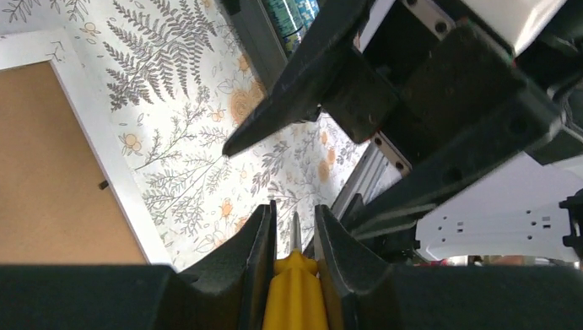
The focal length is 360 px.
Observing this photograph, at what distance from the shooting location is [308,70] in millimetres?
184

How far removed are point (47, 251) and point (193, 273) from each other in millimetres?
207

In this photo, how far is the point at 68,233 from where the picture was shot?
0.790 feet

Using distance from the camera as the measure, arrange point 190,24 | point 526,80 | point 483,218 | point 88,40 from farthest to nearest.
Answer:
point 483,218, point 190,24, point 88,40, point 526,80

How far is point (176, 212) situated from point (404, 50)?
250 millimetres

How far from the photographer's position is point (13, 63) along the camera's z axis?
214 millimetres

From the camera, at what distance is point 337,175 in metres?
0.650

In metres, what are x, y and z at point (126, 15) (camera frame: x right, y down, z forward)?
(-0.138, -0.126, 0.306)

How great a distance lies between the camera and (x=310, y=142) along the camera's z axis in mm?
568

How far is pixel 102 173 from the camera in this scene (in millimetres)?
262

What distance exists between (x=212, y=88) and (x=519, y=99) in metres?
0.310

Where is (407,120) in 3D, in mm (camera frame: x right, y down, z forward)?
(67, -26, 209)

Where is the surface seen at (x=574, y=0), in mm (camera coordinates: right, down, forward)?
(140, -82, 174)

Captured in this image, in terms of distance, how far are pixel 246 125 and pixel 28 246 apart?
0.156 metres

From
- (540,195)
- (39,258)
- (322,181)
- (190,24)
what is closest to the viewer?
(39,258)

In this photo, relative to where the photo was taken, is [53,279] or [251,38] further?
[251,38]

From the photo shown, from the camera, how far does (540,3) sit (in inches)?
5.61

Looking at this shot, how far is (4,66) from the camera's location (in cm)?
21.1

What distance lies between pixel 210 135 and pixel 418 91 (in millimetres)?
252

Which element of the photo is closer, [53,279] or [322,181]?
[53,279]

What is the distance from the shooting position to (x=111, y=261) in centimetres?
26.6

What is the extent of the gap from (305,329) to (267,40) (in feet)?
1.217

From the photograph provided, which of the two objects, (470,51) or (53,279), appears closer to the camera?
(53,279)
